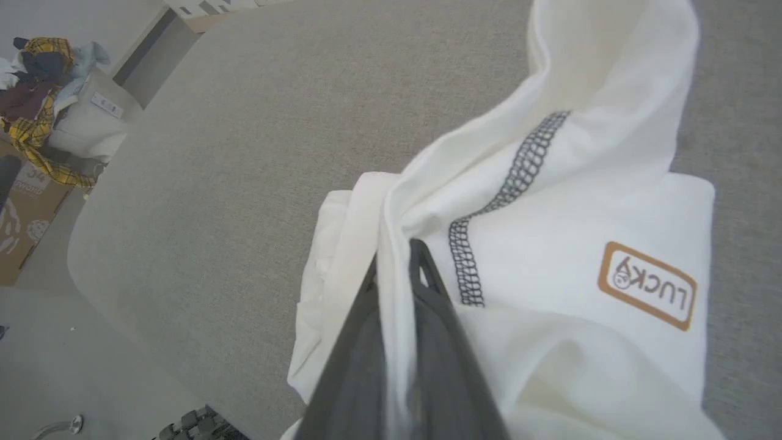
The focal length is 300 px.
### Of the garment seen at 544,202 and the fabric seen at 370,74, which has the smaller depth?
the garment

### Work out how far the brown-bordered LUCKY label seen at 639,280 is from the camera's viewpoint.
5.2in

